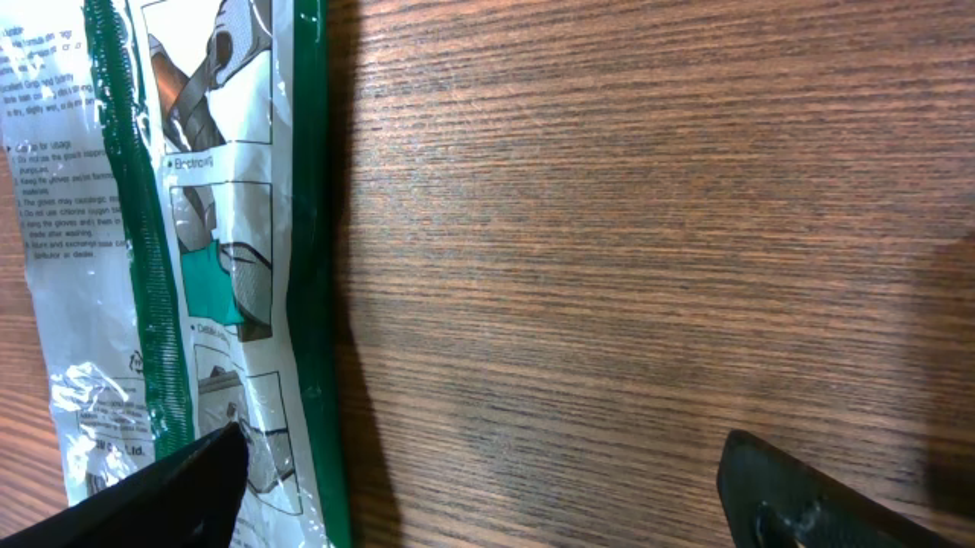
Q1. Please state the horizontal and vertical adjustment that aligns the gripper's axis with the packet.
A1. 8.7cm left / 6.1cm up

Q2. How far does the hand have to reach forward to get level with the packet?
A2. 6.9cm

